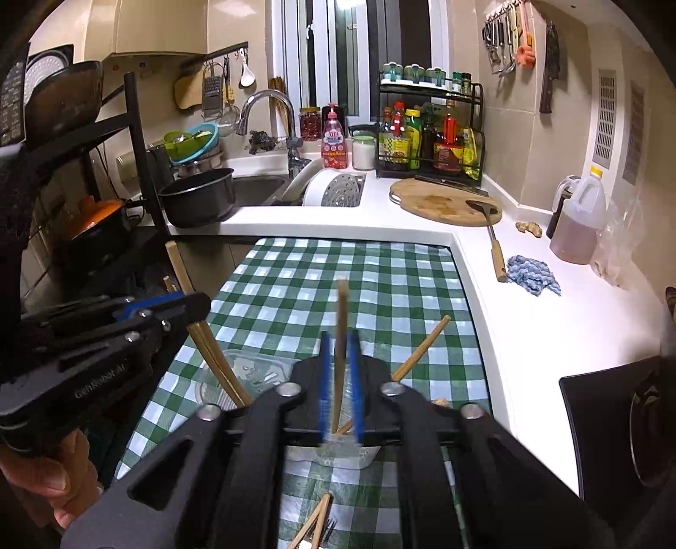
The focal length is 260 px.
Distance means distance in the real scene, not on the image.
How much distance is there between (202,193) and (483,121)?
3.211 feet

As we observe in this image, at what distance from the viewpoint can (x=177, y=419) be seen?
273 millimetres

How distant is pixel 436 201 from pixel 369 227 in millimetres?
233

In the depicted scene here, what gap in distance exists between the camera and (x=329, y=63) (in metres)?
0.867

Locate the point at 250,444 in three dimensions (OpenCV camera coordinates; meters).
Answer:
(-0.023, 0.044, 0.054)

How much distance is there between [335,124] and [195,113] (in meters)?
0.731

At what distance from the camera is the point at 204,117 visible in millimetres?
967

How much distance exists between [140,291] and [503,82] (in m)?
1.401

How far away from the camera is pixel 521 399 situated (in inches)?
9.07

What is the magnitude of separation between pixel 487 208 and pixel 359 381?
26.30 inches

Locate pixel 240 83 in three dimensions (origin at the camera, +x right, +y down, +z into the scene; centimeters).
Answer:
(-43.4, -85.8, 86.1)

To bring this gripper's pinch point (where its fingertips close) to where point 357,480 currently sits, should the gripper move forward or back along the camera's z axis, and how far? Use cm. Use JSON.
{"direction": "forward", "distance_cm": 9.7}

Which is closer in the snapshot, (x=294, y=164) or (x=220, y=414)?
(x=220, y=414)

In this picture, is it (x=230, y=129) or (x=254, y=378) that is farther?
(x=230, y=129)

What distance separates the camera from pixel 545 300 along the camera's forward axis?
0.362 m

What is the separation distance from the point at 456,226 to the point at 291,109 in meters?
0.720

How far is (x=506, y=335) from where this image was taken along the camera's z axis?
0.313 meters

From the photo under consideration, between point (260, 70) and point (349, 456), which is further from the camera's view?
point (260, 70)

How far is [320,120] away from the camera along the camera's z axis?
96.6cm

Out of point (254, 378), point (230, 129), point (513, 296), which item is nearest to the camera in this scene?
point (254, 378)

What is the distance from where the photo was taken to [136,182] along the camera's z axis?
79.5 centimetres

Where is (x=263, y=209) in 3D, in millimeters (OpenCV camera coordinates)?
(-211, -189, 695)

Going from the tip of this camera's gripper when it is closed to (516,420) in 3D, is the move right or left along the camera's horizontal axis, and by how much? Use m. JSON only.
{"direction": "right", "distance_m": 0.204}

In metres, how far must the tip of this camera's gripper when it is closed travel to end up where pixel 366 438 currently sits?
0.065

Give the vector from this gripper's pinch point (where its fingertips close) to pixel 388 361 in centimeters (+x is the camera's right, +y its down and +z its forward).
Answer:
(7.3, 8.7, 23.0)

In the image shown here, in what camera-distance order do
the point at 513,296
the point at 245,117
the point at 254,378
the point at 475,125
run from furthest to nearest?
the point at 475,125
the point at 245,117
the point at 513,296
the point at 254,378

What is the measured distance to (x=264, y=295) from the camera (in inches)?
19.09
